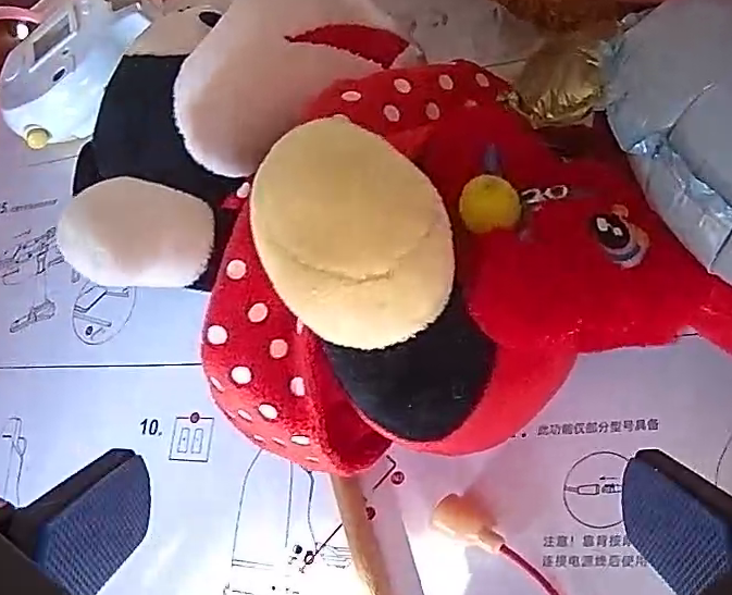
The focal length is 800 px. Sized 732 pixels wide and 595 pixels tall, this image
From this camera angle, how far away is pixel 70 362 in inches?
12.71

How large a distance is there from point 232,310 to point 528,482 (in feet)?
0.325

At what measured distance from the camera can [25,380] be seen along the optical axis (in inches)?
13.00

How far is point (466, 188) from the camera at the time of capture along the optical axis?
0.542ft

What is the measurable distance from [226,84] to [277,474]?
12.6cm

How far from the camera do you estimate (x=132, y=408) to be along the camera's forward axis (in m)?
0.298

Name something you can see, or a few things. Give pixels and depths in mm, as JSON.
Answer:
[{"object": "white toy", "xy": [65, 50], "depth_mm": 349}, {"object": "wooden stick", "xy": [381, 594], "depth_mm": 227}, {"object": "red polka-dot plush", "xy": [370, 322], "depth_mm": 147}]

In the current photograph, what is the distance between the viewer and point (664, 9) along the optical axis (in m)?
0.163

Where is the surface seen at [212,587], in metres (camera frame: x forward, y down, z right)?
(0.254, 0.096, -0.051)

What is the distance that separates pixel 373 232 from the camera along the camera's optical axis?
13.9 cm

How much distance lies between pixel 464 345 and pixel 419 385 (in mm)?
13

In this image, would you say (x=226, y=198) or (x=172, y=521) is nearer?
(x=226, y=198)

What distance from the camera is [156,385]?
0.297 meters

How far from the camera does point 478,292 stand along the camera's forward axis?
0.163 metres

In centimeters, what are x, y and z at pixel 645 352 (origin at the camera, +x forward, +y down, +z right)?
(22.2, 1.6, 7.9)

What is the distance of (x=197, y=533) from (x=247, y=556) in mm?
22

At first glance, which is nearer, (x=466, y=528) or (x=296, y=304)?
(x=296, y=304)

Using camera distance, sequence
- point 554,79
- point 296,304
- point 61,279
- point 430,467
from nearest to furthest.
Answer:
point 296,304 < point 554,79 < point 430,467 < point 61,279
